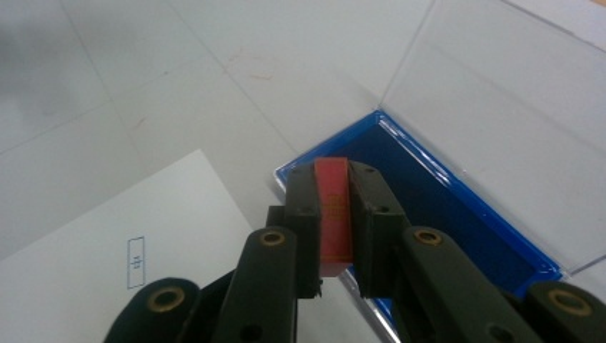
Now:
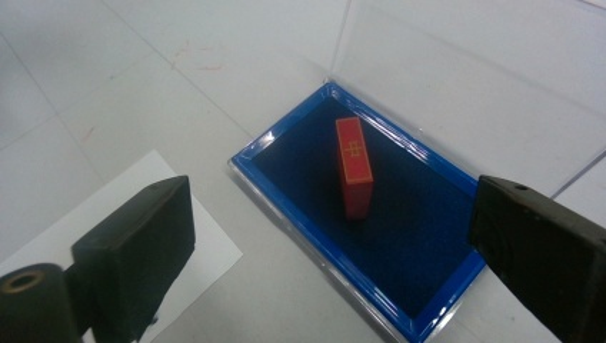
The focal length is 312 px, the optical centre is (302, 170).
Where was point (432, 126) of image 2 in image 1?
[473, 167]
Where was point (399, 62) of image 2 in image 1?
[447, 98]
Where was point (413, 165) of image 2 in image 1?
[453, 204]
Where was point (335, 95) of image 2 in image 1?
[382, 123]
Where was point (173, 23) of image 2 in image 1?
[230, 28]
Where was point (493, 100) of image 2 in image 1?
[538, 151]
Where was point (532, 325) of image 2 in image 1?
out of view
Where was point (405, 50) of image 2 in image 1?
[453, 87]
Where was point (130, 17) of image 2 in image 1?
[189, 17]
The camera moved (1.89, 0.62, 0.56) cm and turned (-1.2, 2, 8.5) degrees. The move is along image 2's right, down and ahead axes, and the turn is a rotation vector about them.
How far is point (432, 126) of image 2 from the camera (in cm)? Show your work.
Match in image 1: (473, 167)
Lens distortion: small
With the camera's turn undone = (473, 167) rotated by (1.2, -2, -8.5) degrees = (457, 137)
Parallax in x = 457 - 432 = 25 px
Pixels from centre = 457 - 302 = 155 px
Depth = (focal length · move right - pixels from centre · move ahead) / parallax = (312 · 1.89 - 155 · 0.56) / 25 = (589.68 - 86.8) / 25 = 502.88 / 25 = 20.1 cm
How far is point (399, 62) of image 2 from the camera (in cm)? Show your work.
Match in image 1: (447, 98)
Lens distortion: small
With the camera's turn undone = (447, 98) rotated by (1.2, -2, -8.5) degrees = (422, 73)
Parallax in x = 422 - 399 = 23 px
Pixels from centre = 422 - 302 = 120 px
Depth = (focal length · move right - pixels from centre · move ahead) / parallax = (312 · 1.89 - 120 · 0.56) / 23 = (589.68 - 67.2) / 23 = 522.48 / 23 = 22.7 cm
